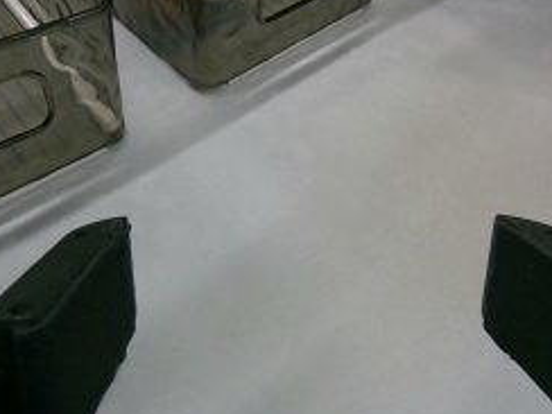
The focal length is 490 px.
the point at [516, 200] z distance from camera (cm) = 25.9
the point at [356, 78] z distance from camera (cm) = 29.1
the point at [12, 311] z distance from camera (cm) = 6.5
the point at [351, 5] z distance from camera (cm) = 31.2
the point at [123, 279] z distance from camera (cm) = 8.9
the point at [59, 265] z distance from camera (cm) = 7.7
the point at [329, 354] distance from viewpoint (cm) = 20.1
